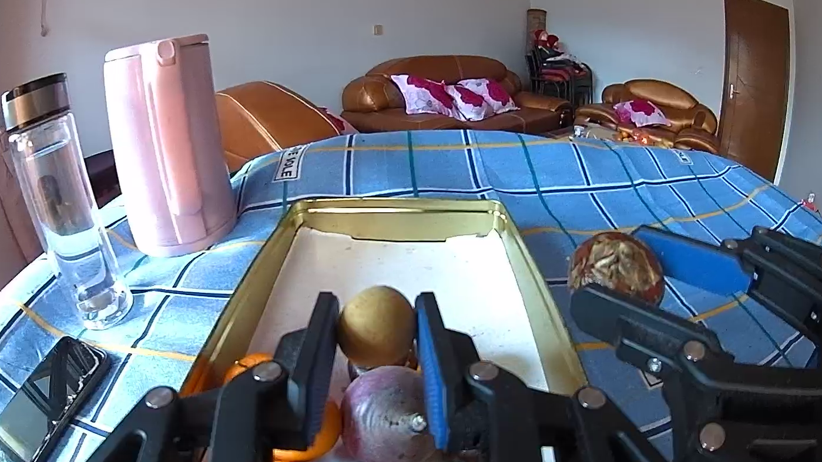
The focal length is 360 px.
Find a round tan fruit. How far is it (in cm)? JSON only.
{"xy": [378, 321], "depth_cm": 10.5}
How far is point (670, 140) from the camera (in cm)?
228.3
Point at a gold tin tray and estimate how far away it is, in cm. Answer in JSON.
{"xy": [401, 220], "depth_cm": 33.8}
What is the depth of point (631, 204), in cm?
38.5
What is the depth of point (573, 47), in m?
3.550
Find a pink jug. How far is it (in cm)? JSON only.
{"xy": [158, 85], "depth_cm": 23.8}
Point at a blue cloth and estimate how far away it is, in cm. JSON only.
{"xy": [563, 191], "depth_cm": 41.0}
